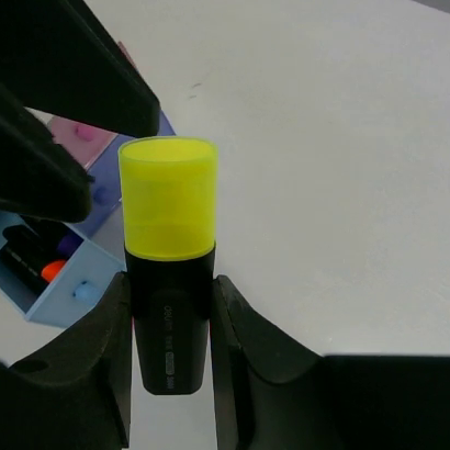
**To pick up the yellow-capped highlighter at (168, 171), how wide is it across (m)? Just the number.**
0.025

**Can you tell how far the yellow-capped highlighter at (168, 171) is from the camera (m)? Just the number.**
0.109

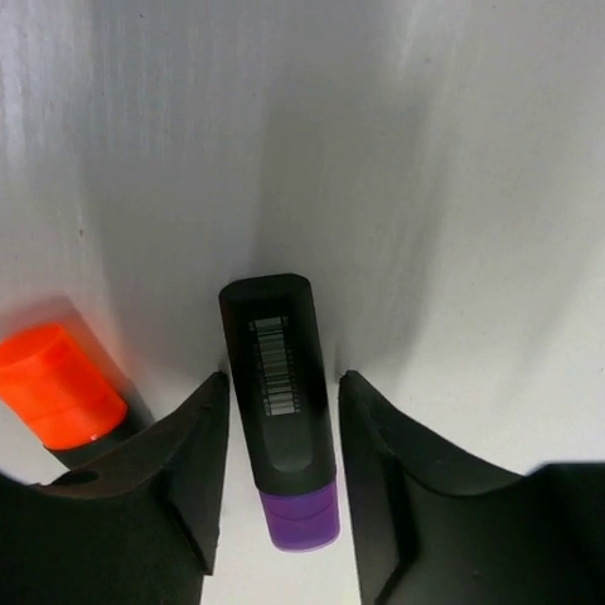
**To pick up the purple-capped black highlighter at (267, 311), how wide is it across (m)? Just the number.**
0.024

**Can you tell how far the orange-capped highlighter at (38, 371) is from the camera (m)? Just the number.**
0.124

